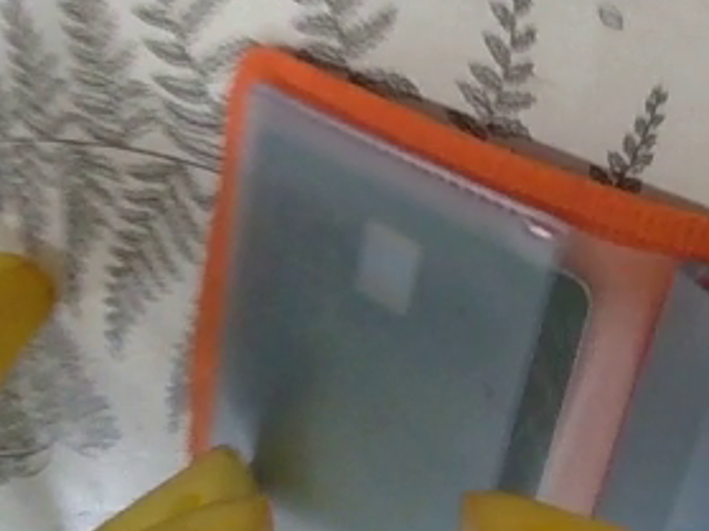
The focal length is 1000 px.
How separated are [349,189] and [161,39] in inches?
1.75

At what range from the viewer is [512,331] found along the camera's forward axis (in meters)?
0.124

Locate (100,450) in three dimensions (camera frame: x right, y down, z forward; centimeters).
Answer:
(-5.1, 3.7, 20.2)

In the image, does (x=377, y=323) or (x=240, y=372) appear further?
(x=240, y=372)

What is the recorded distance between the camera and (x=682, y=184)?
111 millimetres

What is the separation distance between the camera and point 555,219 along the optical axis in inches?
4.60

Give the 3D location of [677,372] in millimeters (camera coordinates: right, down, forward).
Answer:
(35, 11, 110)

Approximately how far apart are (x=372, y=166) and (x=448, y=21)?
2.2 cm

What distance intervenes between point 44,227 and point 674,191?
12.6cm

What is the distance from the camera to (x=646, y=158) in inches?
4.44

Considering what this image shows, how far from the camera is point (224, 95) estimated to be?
152 millimetres

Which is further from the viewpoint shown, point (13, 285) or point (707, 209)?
point (13, 285)

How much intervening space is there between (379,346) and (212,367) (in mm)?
40

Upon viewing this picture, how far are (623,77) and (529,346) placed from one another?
0.113 ft

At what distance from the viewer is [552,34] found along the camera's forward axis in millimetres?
115

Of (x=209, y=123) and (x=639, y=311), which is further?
(x=209, y=123)

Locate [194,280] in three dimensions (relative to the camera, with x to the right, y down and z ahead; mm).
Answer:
(-27, 2, 169)

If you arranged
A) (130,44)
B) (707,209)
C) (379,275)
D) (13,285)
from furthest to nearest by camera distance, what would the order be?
(13,285)
(130,44)
(379,275)
(707,209)

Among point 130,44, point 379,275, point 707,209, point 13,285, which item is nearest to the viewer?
point 707,209

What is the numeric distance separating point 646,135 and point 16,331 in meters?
0.132

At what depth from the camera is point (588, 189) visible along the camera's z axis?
0.116 metres

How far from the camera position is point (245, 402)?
6.47 inches

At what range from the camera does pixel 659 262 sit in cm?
11.1
